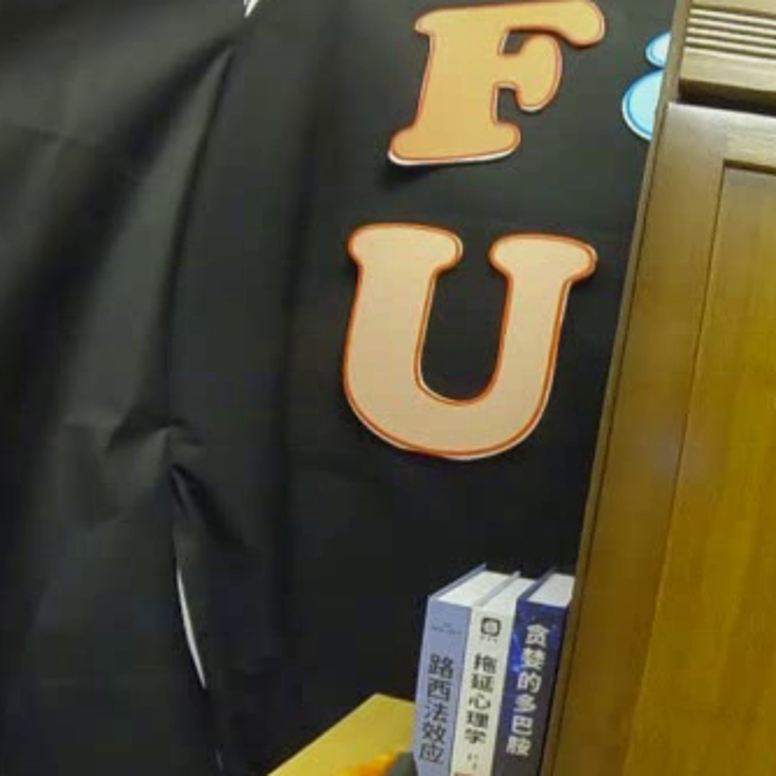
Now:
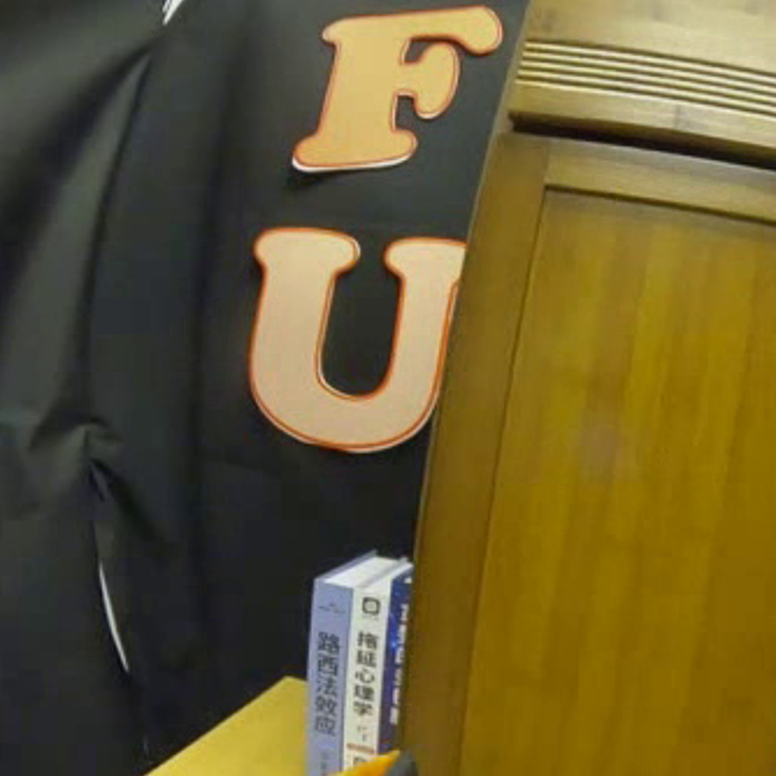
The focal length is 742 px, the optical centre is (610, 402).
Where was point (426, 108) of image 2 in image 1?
[529, 100]
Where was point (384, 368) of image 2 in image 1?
[490, 371]
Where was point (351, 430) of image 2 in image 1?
[454, 437]
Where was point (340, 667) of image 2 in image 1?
[452, 692]
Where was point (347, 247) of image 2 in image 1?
[449, 244]
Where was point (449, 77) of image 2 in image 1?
[551, 69]
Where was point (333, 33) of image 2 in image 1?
[426, 24]
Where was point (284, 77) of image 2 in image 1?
[375, 70]
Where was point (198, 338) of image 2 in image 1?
[287, 338]
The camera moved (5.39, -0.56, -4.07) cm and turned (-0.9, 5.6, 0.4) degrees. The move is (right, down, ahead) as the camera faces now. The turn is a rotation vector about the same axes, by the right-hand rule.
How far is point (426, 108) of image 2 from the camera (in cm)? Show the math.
Match in image 1: (529, 100)
Lens distortion: too large to triangulate
Estimated depth ≈ 89.7 cm
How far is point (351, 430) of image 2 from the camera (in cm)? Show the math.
Match in image 1: (454, 437)
Lens distortion: too large to triangulate
Estimated depth ≈ 89.3 cm
